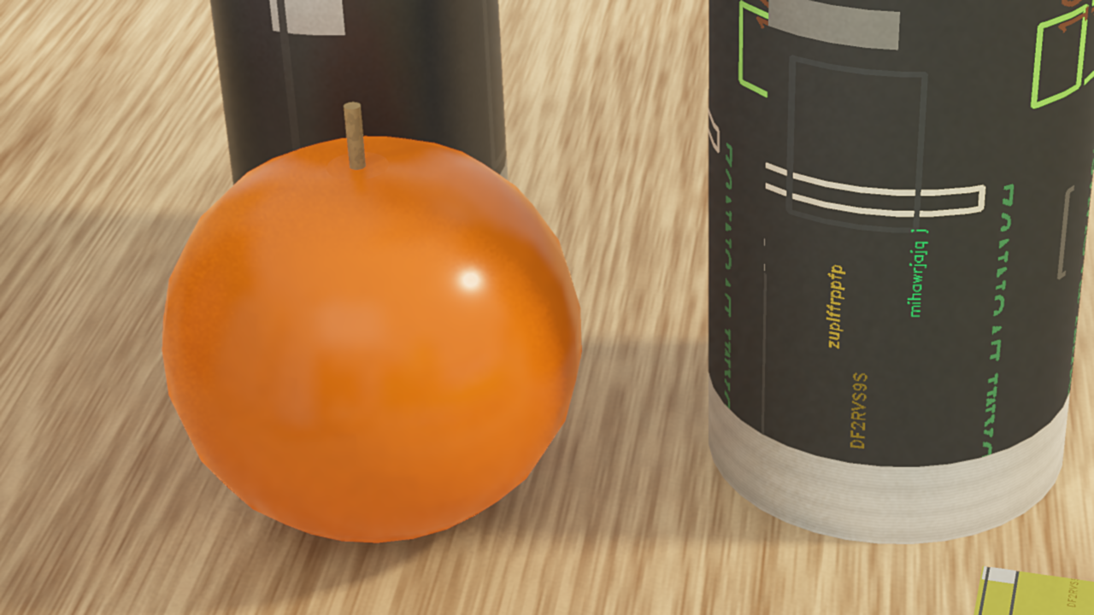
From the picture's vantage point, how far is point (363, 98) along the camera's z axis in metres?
0.37

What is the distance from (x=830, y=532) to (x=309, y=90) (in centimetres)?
11.6

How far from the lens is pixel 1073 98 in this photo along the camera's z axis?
0.31 metres

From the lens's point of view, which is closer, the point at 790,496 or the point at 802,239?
the point at 802,239

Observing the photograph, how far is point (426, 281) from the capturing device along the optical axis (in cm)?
31.3

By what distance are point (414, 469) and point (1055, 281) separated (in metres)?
0.10

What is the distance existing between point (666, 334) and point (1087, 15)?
0.385 feet

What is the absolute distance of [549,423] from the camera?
1.087 feet

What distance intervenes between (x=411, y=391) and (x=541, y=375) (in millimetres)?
23

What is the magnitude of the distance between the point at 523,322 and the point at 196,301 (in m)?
0.05

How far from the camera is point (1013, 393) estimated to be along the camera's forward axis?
0.33m

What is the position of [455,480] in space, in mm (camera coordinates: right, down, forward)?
(-14, 26, 322)

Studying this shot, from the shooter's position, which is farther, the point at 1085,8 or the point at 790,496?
the point at 790,496

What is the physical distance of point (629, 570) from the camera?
339mm

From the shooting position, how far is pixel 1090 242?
42.3cm

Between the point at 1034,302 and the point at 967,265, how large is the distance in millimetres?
16

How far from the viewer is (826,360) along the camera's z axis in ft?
1.07

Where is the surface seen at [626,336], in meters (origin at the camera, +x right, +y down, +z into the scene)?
(0.015, 0.005, 0.399)

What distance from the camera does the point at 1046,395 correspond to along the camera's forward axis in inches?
13.33

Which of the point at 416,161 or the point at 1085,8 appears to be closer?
the point at 1085,8

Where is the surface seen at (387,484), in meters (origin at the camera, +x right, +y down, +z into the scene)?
(-0.024, 0.026, 0.319)
